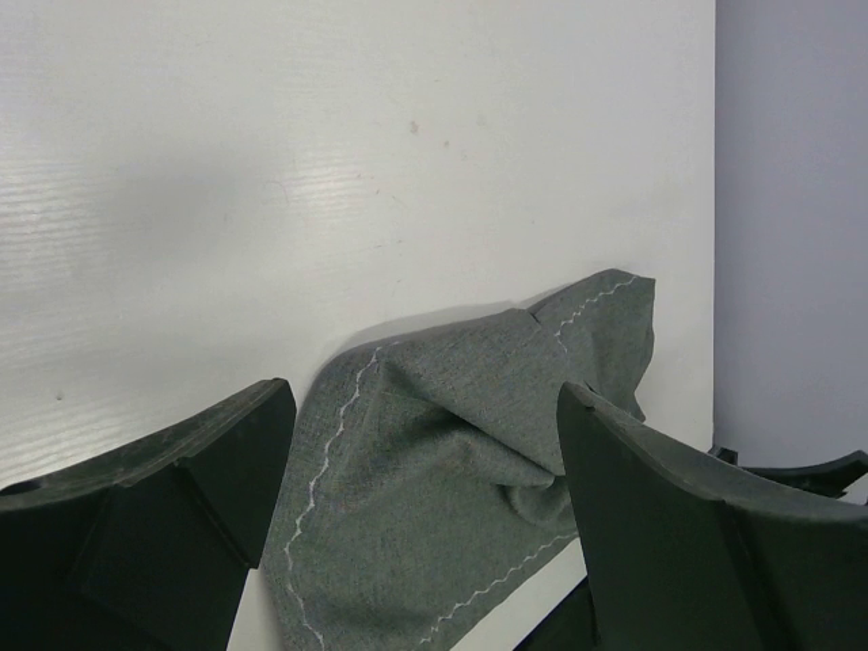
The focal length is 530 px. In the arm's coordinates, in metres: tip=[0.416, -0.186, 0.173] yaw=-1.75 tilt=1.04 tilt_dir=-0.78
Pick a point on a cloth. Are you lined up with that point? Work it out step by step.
Cloth: at (423, 501)
Going straight down, the gripper lands at: (212, 337)
Error right in the image: about 0.144 m
Error up in the image: about -0.129 m
Image right, in the arm's axes = (cos(yaw), sin(yaw)) = (cos(-1.75), sin(-1.75)) = (-0.178, -0.984)
Image up, in the arm's axes = (-sin(yaw), cos(yaw)) = (0.984, -0.178)
Move = error right * image right + error up * image up = 0.144 * (-0.178, -0.984) + (-0.129) * (0.984, -0.178) = (-0.153, -0.119) m
New position = tip + move = (0.416, -0.186) + (-0.153, -0.119) = (0.263, -0.305) m
Length of the move = sqrt((-0.153)^2 + (-0.119)^2) = 0.194 m
Lined up (within 0.02 m)? 0.194 >= 0.02, so no
